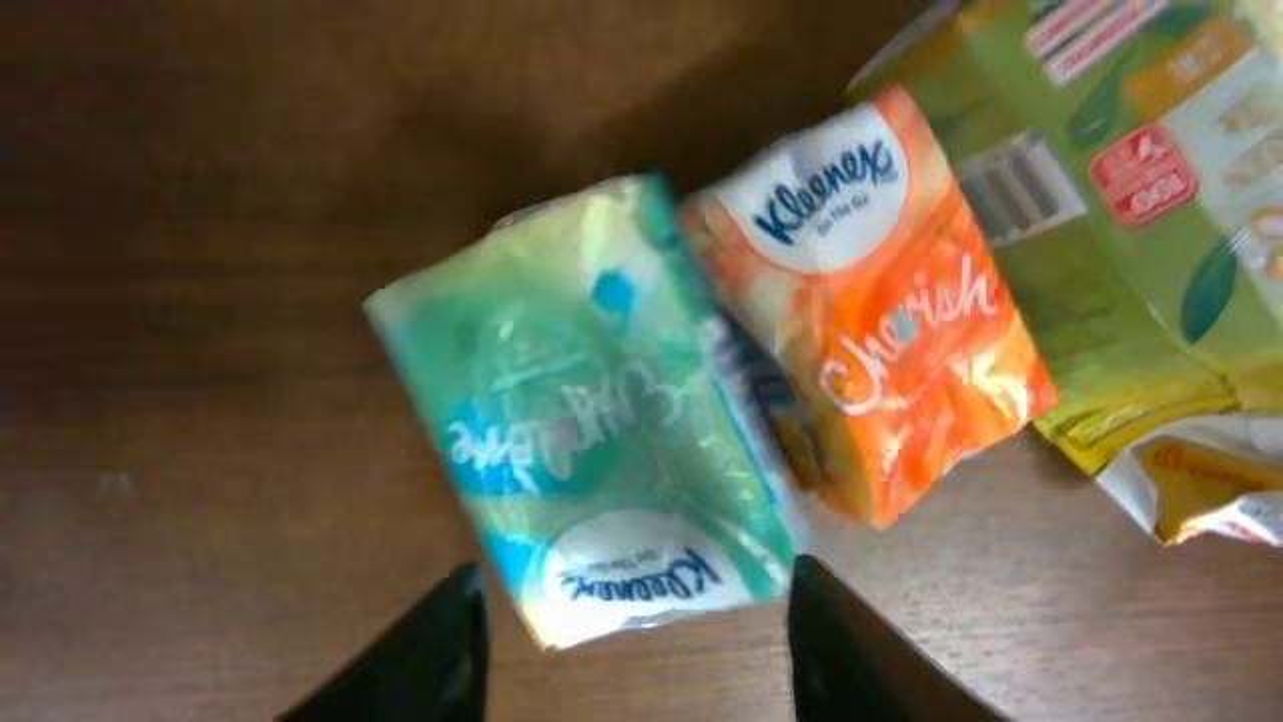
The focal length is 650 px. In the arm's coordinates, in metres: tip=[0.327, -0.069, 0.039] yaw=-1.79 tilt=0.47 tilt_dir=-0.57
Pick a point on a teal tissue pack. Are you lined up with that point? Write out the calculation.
Teal tissue pack: pixel (584, 430)
Spot straight below the gripper: (615, 550)
Error right in the picture ≈ -0.005 m
Error up in the picture ≈ 0.021 m
Picture right, in the arm's axes = (cos(yaw), sin(yaw)) = (cos(-1.79), sin(-1.79)) = (-0.217, -0.976)
Picture up, in the arm's axes = (-sin(yaw), cos(yaw)) = (0.976, -0.217)
Move = error right × picture right + error up × picture up = -0.005 × (-0.217, -0.976) + 0.021 × (0.976, -0.217) = (0.022, 0.000) m
New position = tip + move = (0.327, -0.069) + (0.022, 0.000) = (0.349, -0.069) m
Distance to move = √(0.022² + 0.000²) = 0.022 m
Lined up (within 0.02 m)? 0.022 ≥ 0.02, so no
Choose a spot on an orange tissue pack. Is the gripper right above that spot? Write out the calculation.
Orange tissue pack: pixel (883, 323)
Spot straight below the gripper: (615, 550)
Error right in the picture ≈ 0.051 m
Error up in the picture ≈ 0.041 m
Picture right, in the arm's axes = (cos(yaw), sin(yaw)) = (cos(-1.79), sin(-1.79)) = (-0.217, -0.976)
Picture up, in the arm's axes = (-sin(yaw), cos(yaw)) = (0.976, -0.217)
Move = error right × picture right + error up × picture up = 0.051 × (-0.217, -0.976) + 0.041 × (0.976, -0.217) = (0.029, -0.059) m
New position = tip + move = (0.327, -0.069) + (0.029, -0.059) = (0.356, -0.128) m
Distance to move = √(0.029² + (-0.059)²) = 0.066 m
Lined up (within 0.02 m)? 0.066 ≥ 0.02, so no
